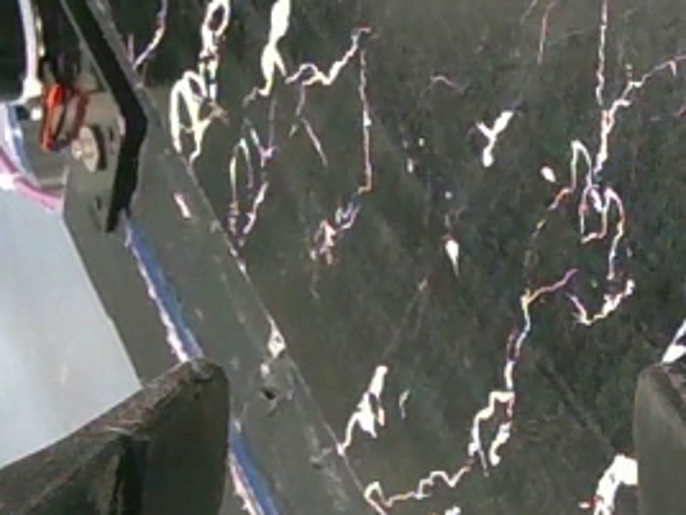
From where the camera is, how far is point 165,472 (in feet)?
0.40

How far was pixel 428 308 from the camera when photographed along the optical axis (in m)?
0.29

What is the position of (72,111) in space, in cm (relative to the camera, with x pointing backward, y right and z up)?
(-49.4, -11.4, 6.3)

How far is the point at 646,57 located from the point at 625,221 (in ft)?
0.11

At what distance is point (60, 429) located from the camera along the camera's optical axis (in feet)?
2.08

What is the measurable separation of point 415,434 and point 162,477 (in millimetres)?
188

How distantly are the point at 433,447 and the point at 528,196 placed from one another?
0.09 meters

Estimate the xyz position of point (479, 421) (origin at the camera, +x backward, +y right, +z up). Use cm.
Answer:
(-27.5, 3.5, -4.1)

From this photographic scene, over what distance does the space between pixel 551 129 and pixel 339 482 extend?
160 millimetres

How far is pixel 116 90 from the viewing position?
44.4cm

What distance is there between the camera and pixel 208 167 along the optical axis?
389mm

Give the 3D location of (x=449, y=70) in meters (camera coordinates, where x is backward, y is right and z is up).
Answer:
(-0.260, 0.026, 0.044)

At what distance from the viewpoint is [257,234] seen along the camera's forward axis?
367 millimetres

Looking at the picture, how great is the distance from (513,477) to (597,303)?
5.9cm

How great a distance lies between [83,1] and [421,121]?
0.801ft

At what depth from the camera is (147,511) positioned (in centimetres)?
11.6

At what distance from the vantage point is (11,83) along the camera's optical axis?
48.7 cm

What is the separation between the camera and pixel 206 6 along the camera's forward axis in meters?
0.37
